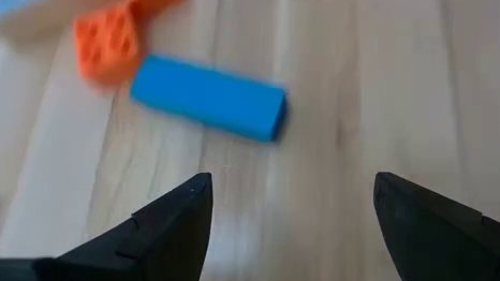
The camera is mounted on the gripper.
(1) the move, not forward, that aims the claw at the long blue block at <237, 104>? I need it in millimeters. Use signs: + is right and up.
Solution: [-21, +11]
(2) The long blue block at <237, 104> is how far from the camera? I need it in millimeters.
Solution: 162
